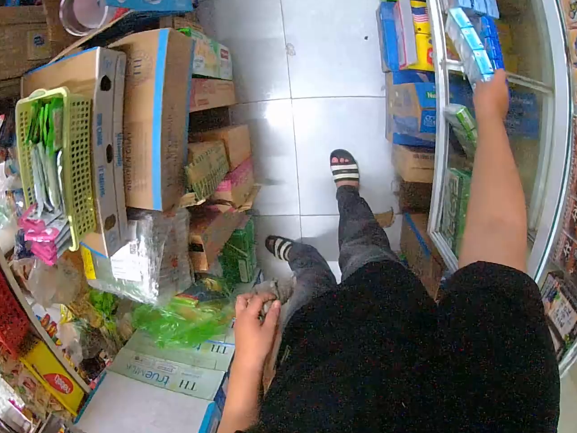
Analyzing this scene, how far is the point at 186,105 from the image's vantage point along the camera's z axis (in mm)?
583

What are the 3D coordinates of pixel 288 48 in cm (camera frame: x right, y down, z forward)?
(0.8, -66.8, 95.5)

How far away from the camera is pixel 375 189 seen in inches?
44.62

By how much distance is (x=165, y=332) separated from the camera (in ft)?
2.16

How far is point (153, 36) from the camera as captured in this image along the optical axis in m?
0.43

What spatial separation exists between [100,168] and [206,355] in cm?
67.0

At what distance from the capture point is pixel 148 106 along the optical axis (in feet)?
1.60

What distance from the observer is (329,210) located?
115.2 cm

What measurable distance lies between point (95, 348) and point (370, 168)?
142.4cm

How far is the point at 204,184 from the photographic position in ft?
2.24

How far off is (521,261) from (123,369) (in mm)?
1071

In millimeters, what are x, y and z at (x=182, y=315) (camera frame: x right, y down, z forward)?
(-293, 274, 694)

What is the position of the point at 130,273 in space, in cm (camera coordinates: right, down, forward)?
(-39.0, 14.1, 59.3)

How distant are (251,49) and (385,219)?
3.009 ft

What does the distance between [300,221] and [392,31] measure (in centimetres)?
87.9

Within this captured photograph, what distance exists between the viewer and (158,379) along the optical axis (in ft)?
2.27

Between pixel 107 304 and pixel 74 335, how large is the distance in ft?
1.23

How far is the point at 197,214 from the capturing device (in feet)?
2.45
